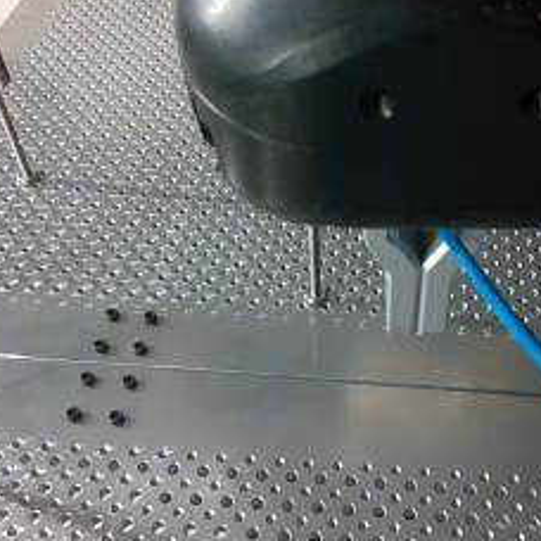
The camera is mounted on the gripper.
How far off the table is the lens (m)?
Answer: 0.46m
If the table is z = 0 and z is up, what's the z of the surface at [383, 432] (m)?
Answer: 0.00m
